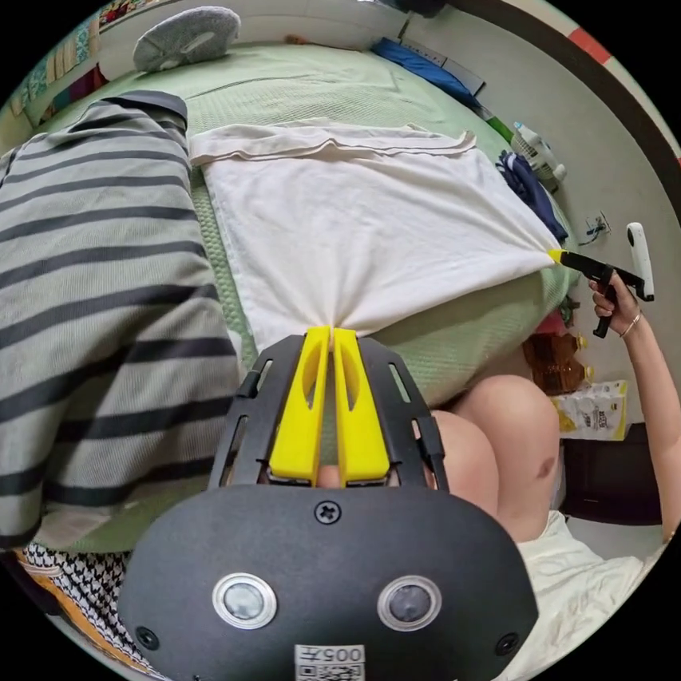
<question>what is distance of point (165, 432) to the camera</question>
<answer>It's roughly 97 millimetres from the lens.</answer>
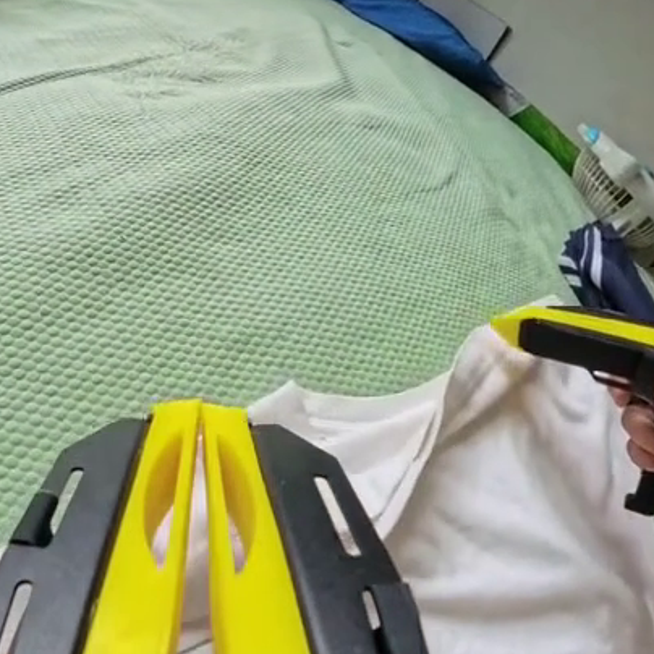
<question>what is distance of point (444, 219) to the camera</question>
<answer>It's roughly 538 millimetres from the lens.</answer>
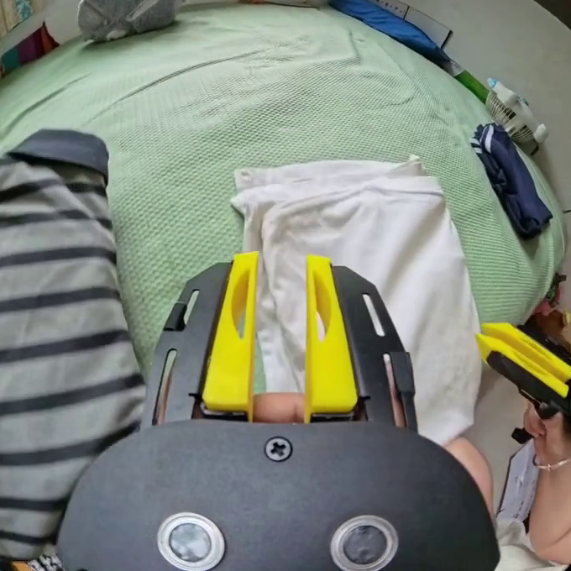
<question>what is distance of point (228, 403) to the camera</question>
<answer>It's roughly 64 millimetres from the lens.</answer>
